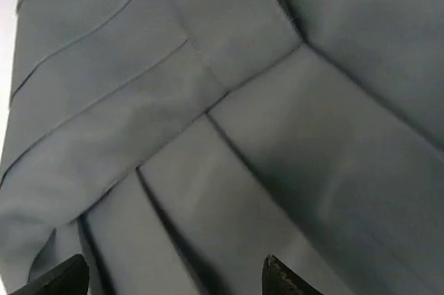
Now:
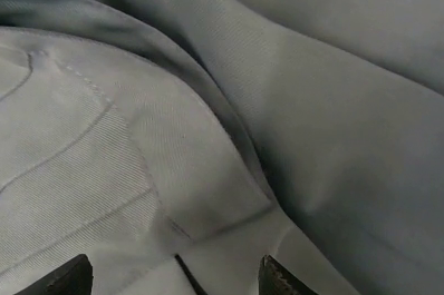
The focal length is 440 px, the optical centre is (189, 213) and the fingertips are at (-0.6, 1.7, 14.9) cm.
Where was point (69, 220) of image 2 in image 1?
[106, 84]
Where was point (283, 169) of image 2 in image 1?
[312, 5]
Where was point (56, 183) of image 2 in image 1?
[91, 54]
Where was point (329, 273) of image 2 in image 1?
[355, 103]
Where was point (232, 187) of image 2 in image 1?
[267, 29]
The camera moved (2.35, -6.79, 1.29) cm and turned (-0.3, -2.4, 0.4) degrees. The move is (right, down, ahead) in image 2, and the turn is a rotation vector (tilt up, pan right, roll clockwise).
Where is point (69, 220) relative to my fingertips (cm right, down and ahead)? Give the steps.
In image 1: (106, 84)
Lens distortion: small
With the camera's turn undone = (106, 84) rotated by (0.3, 2.4, -0.4) degrees = (124, 83)
Disparity in y = 83 - 220 = -137 px
Pixels from centre = 83 - 213 = -130 px
Depth = (focal length · move down - pixels from centre · move ahead) / disparity = (440 · (-6.79) - (-130) · 1.29) / (-137) = (-2987.6 - (-167.7)) / (-137) = -2819.9 / (-137) = 20.6 cm
Right of the camera = (x - centre x) · depth / focal length = (69 - 189) · 20.6 / 440 = -5.6 cm
Down from the camera = (y - centre y) · depth / focal length = (220 - 213) · 20.6 / 440 = 0.3 cm
Offset = (right, down, depth) - fingertips = (-5.6, 0.3, 20.6) - (-0.6, 1.7, 14.9) = (-5.0, -1.4, 5.7) cm
Between the fingers? no
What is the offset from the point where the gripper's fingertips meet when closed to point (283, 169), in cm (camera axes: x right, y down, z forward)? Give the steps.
In image 1: (312, 5)
Lens distortion: small
With the camera's turn undone = (312, 5) rotated by (0.3, 2.4, -0.4) degrees = (331, -1)
Disparity in y = -1 - 169 = -170 px
Pixels from centre = -1 - 213 = -214 px
Depth = (focal length · move down - pixels from centre · move ahead) / disparity = (440 · (-6.79) - (-214) · 1.29) / (-170) = (-2987.6 - (-276.06)) / (-170) = -2711.54 / (-170) = 16.0 cm
Right of the camera = (x - centre x) · depth / focal length = (283 - 189) · 16.0 / 440 = 3.4 cm
Down from the camera = (y - centre y) · depth / focal length = (169 - 213) · 16.0 / 440 = -1.6 cm
Offset = (right, down, depth) - fingertips = (3.4, -1.6, 16.0) - (-0.6, 1.7, 14.9) = (4.0, -3.3, 1.1) cm
Between the fingers? no
